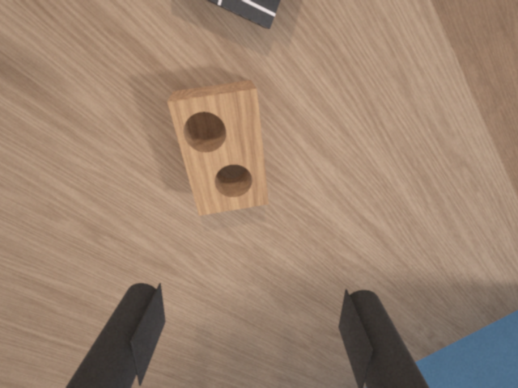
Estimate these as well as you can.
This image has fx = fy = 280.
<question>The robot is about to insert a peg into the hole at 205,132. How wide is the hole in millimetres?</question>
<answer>33 mm</answer>
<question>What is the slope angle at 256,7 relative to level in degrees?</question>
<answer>0 deg</answer>
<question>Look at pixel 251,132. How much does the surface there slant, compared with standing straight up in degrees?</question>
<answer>90 deg</answer>
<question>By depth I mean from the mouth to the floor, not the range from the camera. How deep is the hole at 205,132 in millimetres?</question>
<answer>33 mm</answer>
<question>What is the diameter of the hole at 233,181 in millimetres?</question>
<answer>33 mm</answer>
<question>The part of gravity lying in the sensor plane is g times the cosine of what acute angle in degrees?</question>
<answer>57 deg</answer>
